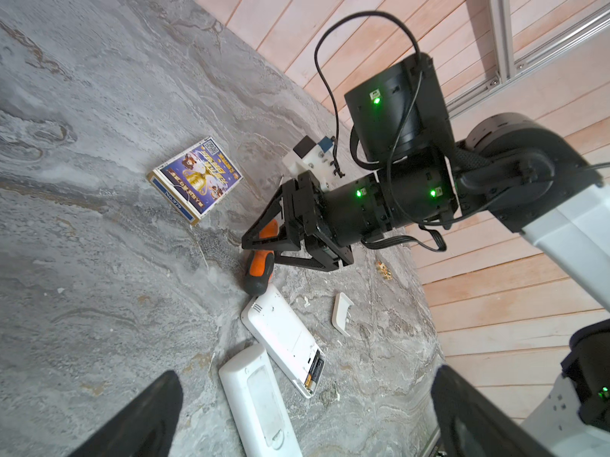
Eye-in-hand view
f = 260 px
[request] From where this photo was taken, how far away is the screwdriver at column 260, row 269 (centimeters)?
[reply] 28.3 centimeters
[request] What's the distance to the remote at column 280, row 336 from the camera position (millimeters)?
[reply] 279 millimeters
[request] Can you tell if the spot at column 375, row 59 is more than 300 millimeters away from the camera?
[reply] Yep
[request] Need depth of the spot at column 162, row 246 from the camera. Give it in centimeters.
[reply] 23.9 centimeters
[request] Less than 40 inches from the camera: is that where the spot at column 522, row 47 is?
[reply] Yep
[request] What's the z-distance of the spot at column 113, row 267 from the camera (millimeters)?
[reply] 204 millimeters
